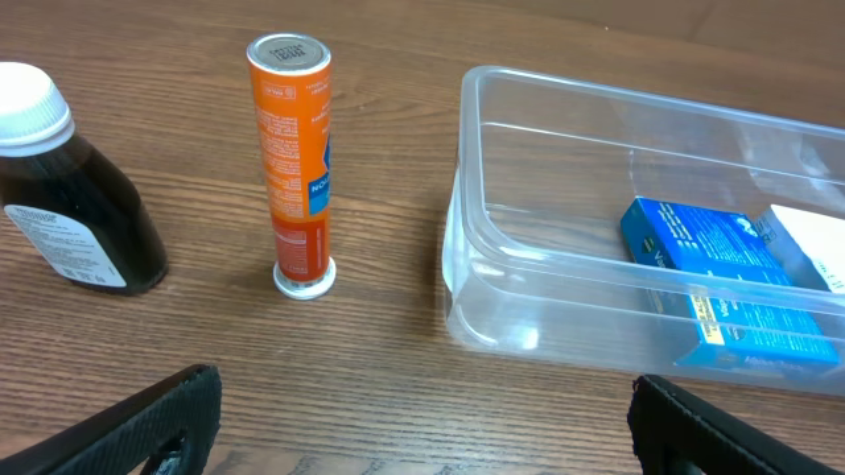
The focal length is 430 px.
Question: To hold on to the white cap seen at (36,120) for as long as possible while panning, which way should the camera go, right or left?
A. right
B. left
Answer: B

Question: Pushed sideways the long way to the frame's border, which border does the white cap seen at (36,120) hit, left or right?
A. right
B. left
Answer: A

